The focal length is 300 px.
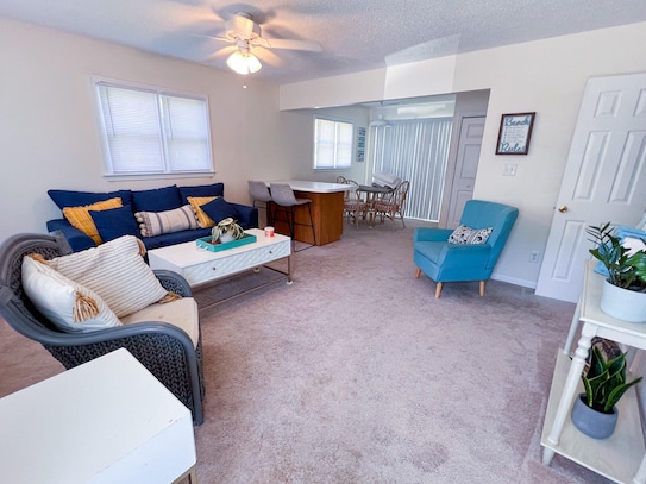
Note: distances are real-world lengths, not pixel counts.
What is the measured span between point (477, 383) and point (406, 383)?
1.42 feet

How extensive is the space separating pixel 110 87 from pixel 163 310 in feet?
9.76

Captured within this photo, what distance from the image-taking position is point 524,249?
3.21 meters

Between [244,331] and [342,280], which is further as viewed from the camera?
[342,280]

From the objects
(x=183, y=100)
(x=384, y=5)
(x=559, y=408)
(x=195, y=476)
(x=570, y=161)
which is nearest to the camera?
(x=195, y=476)

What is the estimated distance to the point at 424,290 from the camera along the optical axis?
121 inches

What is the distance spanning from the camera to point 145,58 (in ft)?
11.4

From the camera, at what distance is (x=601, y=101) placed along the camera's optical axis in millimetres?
2542

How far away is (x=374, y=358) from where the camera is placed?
6.64ft

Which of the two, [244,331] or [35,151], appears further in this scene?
[35,151]

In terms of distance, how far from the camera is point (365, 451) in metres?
1.38

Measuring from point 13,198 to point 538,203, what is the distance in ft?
16.6

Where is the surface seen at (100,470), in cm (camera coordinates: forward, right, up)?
(64, -49, -50)

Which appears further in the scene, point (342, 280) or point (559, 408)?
point (342, 280)

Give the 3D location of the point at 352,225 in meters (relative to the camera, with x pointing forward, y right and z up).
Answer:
(6.01, 0.58, 0.32)

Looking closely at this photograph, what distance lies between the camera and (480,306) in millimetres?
2808

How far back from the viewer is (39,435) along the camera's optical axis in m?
0.72

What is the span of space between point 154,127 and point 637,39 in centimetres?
468

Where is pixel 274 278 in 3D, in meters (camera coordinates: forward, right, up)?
(3.26, -0.53, -0.40)

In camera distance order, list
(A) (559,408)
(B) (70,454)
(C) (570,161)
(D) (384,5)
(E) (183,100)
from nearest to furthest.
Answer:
(B) (70,454) < (A) (559,408) < (D) (384,5) < (C) (570,161) < (E) (183,100)

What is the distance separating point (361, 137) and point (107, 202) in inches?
209

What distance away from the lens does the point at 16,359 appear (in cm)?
192

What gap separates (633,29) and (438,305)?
8.76 feet
